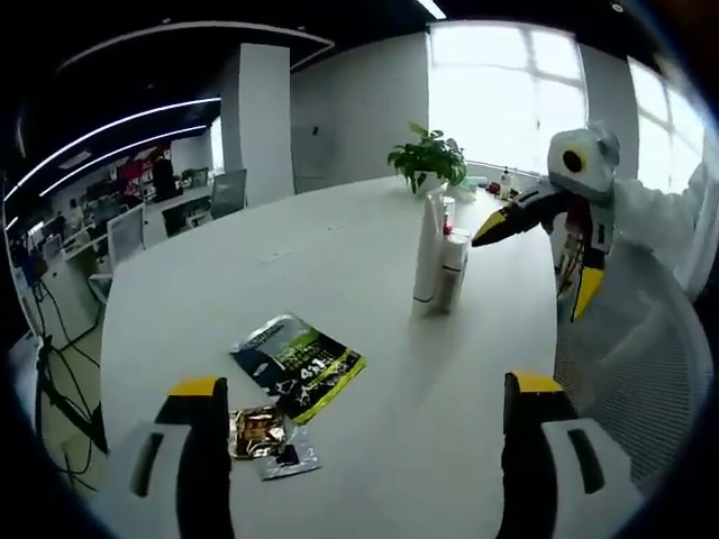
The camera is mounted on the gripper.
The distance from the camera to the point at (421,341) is 0.30 m.
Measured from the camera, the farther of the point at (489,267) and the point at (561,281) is the point at (561,281).
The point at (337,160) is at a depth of 2.99 m.
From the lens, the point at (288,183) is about 2.86 m away.
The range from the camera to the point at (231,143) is 2.25 m.
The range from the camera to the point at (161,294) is 0.39 m.
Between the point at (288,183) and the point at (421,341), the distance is 3.04 m.
